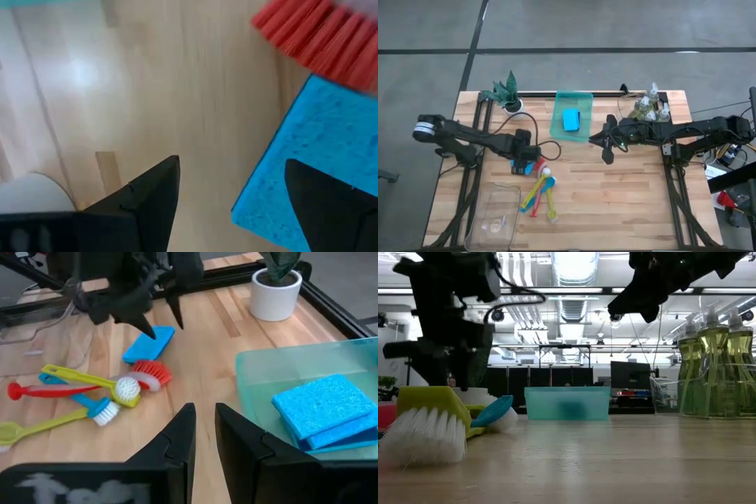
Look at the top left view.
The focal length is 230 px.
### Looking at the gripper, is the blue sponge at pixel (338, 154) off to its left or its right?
I'm going with right.

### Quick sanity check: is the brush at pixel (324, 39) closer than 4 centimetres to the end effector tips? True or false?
false

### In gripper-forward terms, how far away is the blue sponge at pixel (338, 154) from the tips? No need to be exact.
That'd be 1 centimetre.

